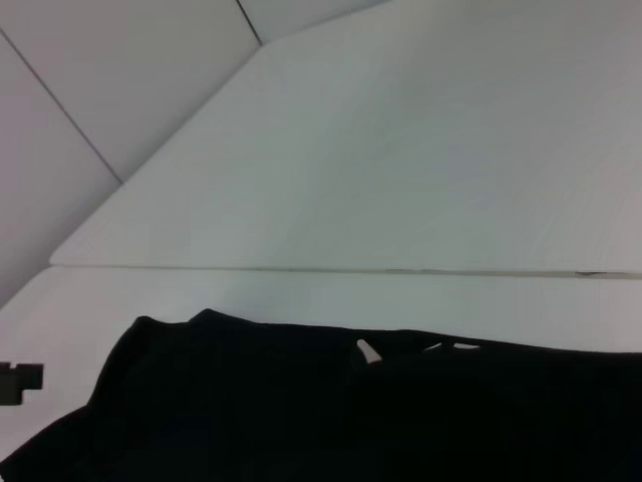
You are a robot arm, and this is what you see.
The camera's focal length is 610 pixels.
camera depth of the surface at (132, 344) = 54.6cm
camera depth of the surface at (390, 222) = 51.5cm
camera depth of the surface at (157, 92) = 99.4cm
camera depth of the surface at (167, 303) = 58.9cm
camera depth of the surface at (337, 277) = 49.2cm
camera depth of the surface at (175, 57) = 101.2cm
